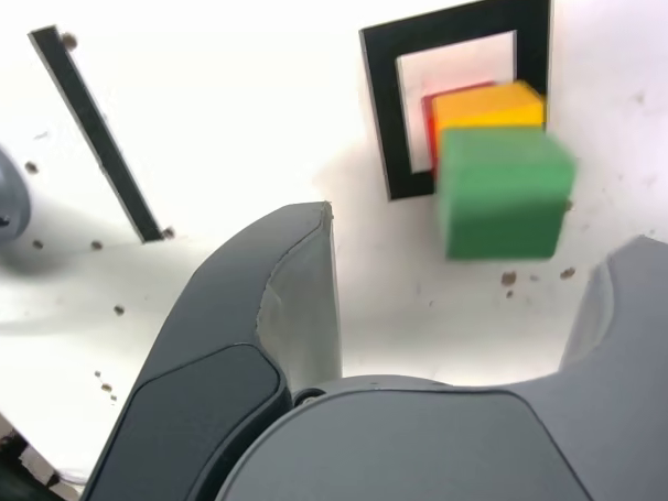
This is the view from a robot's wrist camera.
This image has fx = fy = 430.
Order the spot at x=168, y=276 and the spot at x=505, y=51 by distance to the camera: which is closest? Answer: the spot at x=505, y=51
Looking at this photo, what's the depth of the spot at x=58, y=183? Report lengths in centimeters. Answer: around 30.2 cm
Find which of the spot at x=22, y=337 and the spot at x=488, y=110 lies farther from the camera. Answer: the spot at x=22, y=337
